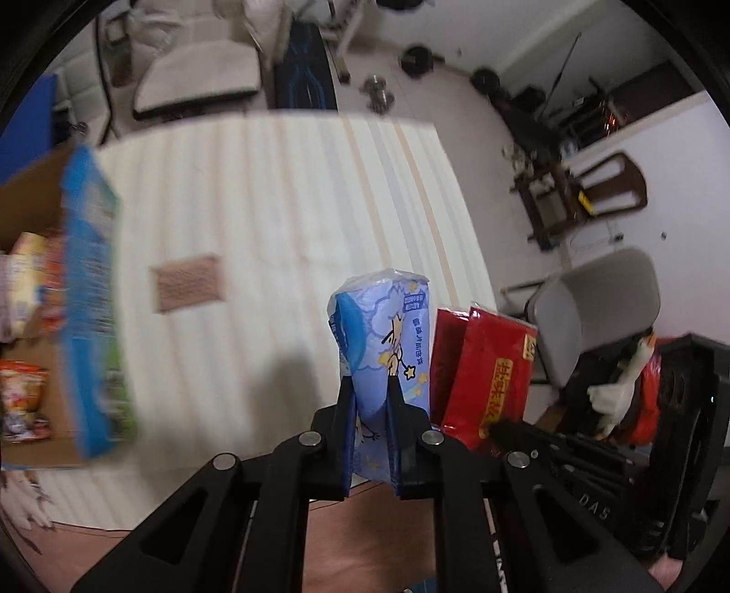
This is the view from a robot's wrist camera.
**Question:** How far does the blue tissue pack near (383, 346) lie from the point of view of this shot (centimeters)? No need to be exact. Write numbers in words.
**Answer:** ten centimetres

**Question:** Tell which is farther away: pixel (354, 168) or pixel (563, 256).
**Answer:** pixel (563, 256)

**Question:** Which one is more in the foreground, pixel (517, 110) or pixel (588, 310)?
**Answer:** pixel (588, 310)

**Question:** Estimate the camera's range to pixel (546, 134). (in centimeters) No need to be exact. Write numbers in words.
**Answer:** two hundred centimetres

**Question:** Which one is deeper in the image, pixel (472, 85) or pixel (521, 282)?
**Answer:** pixel (472, 85)

**Question:** Please give distance of the blue tissue pack near (383, 346) from pixel (588, 310). (in centimeters) No need to be exact. Write numbers in words.
**Answer:** one hundred thirty centimetres

